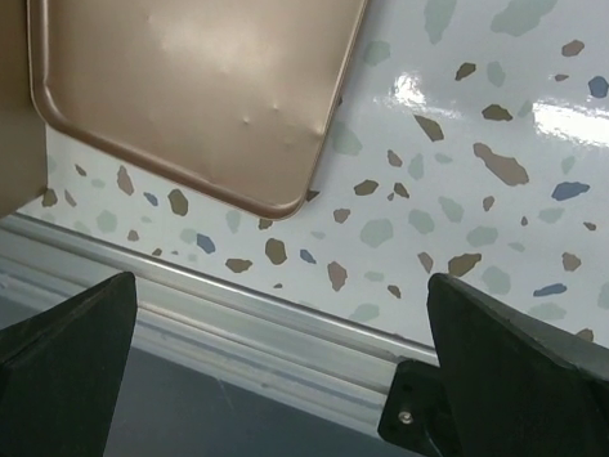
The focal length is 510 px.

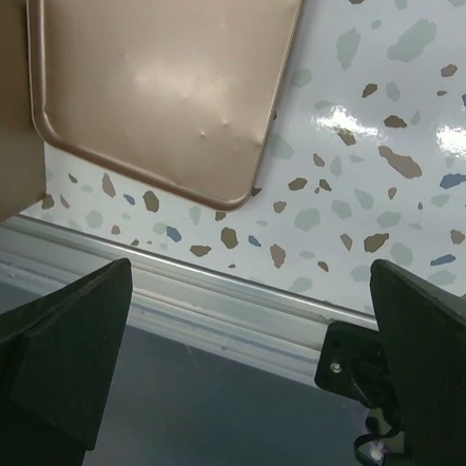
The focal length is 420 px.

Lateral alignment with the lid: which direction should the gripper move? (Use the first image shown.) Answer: Left
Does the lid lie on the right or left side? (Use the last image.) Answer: Left
